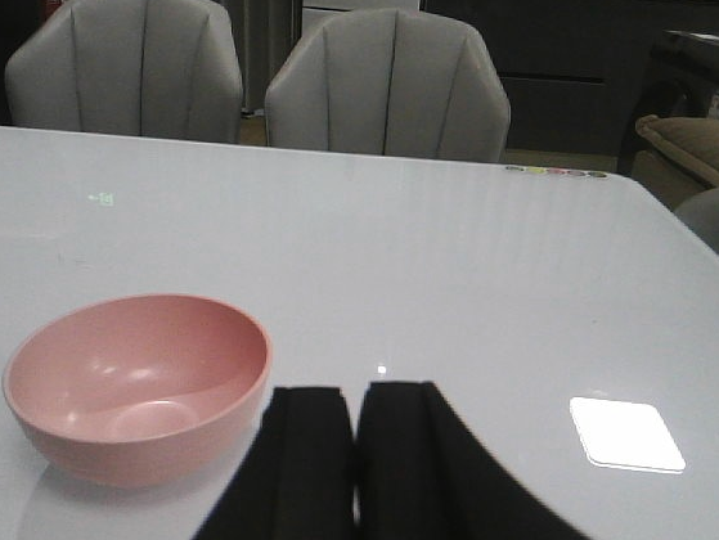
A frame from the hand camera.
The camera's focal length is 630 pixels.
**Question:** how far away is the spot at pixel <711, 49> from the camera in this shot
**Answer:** 1573 millimeters

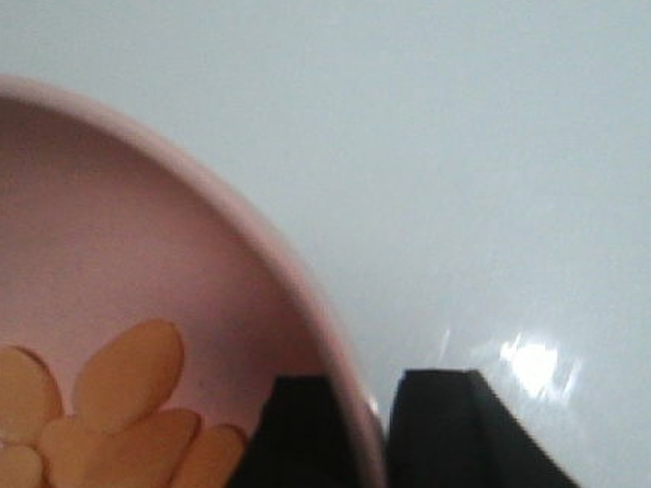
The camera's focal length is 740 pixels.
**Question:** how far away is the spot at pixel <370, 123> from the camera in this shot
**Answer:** 427 millimeters

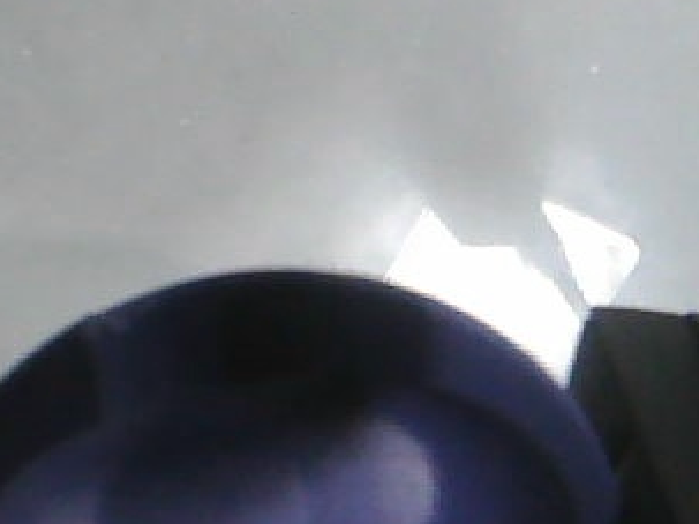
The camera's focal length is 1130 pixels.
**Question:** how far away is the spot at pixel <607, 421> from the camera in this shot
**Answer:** 101 millimeters

